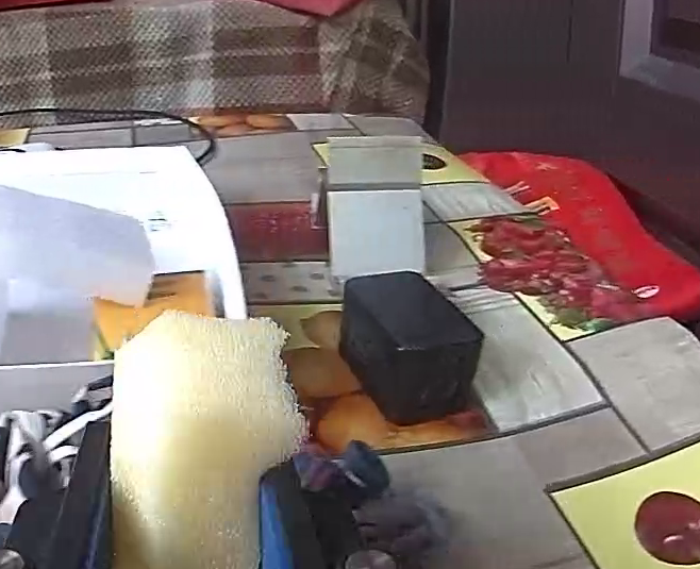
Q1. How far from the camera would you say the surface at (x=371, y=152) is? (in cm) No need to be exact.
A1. Approximately 36 cm

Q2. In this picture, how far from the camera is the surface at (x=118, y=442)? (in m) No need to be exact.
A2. Approximately 0.10 m

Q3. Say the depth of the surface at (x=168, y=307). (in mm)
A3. Approximately 260 mm

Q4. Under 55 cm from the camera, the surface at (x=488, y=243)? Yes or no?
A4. Yes

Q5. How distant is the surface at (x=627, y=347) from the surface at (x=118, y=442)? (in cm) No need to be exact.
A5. Approximately 27 cm

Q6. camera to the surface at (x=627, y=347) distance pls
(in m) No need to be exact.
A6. Approximately 0.31 m

